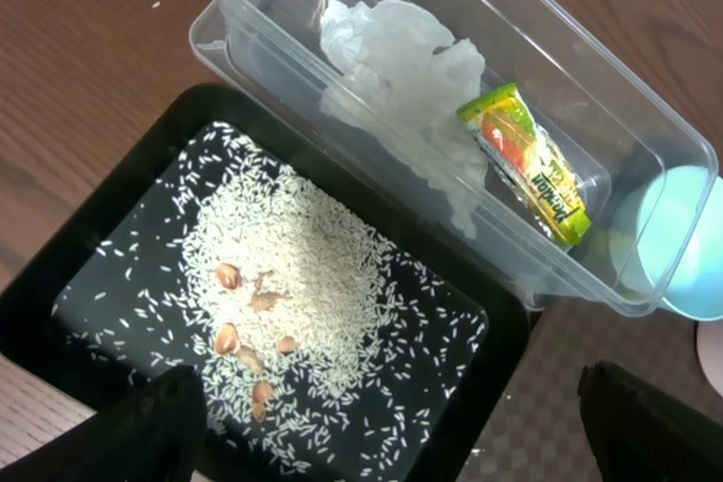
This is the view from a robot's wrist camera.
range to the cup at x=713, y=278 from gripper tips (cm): 39.2
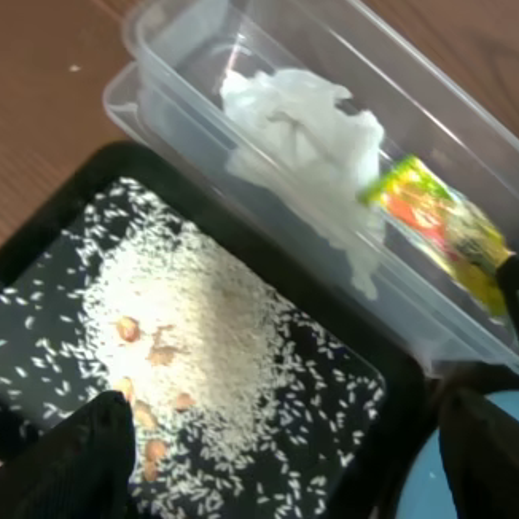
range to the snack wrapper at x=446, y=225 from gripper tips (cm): 33.1
